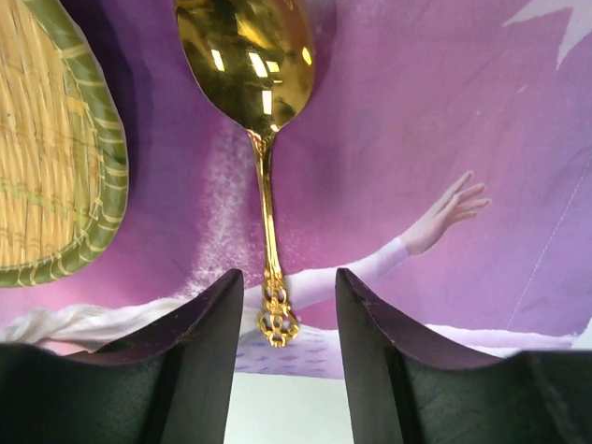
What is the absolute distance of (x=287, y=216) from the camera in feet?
0.545

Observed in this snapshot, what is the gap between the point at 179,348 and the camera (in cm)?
7.3

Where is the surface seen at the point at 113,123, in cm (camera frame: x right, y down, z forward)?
(-6.3, -3.4, 12.5)

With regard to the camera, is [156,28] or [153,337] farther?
[156,28]

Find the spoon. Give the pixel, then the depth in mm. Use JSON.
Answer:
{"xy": [251, 63], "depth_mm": 117}

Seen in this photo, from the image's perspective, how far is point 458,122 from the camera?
0.441 feet

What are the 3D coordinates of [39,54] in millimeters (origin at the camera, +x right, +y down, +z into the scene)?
(-83, -54, 118)

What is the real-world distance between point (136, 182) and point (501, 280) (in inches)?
7.16

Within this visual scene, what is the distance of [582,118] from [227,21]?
5.03 inches

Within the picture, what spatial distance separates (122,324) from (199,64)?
0.572 ft

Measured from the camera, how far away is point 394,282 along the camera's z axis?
18.9 cm

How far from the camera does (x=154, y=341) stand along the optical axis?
78 millimetres

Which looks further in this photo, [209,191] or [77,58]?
[209,191]

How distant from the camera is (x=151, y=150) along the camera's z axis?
14.8 centimetres

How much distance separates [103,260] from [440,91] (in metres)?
0.177

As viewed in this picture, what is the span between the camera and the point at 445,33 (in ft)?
0.381

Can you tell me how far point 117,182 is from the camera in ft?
0.457
